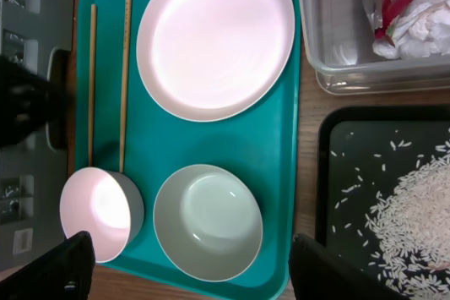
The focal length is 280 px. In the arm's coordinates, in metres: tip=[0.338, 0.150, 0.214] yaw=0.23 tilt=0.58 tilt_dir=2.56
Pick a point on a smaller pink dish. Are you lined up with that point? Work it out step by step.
Smaller pink dish: pixel (101, 205)
Where the gripper would land: (274, 176)
Gap right in the image ≈ -0.232 m
Gap up in the image ≈ -0.055 m
Image right, in the arm's axes = (cos(yaw), sin(yaw)) = (cos(0.23), sin(0.23)) = (0.974, 0.228)
Image up, in the arm's axes = (-sin(yaw), cos(yaw)) = (-0.228, 0.974)
Move = gap right × image right + gap up × image up = -0.232 × (0.974, 0.228) + (-0.055) × (-0.228, 0.974) = (-0.213, -0.106) m
New position = tip + move = (0.338, 0.150) + (-0.213, -0.106) = (0.125, 0.044) m
Length of the move = √((-0.213)² + (-0.106)²) = 0.238 m
Lined up (within 0.02 m)? 0.238 ≥ 0.02, so no
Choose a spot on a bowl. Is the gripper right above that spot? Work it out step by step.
Bowl: pixel (206, 212)
Where the gripper would land: (274, 176)
Gap right in the image ≈ -0.076 m
Gap up in the image ≈ -0.047 m
Image right, in the arm's axes = (cos(yaw), sin(yaw)) = (cos(0.23), sin(0.23)) = (0.974, 0.228)
Image up, in the arm's axes = (-sin(yaw), cos(yaw)) = (-0.228, 0.974)
Move = gap right × image right + gap up × image up = -0.076 × (0.974, 0.228) + (-0.047) × (-0.228, 0.974) = (-0.063, -0.063) m
New position = tip + move = (0.338, 0.150) + (-0.063, -0.063) = (0.275, 0.087) m
Length of the move = √((-0.063)² + (-0.063)²) = 0.089 m
Lined up (within 0.02 m)? 0.089 ≥ 0.02, so no
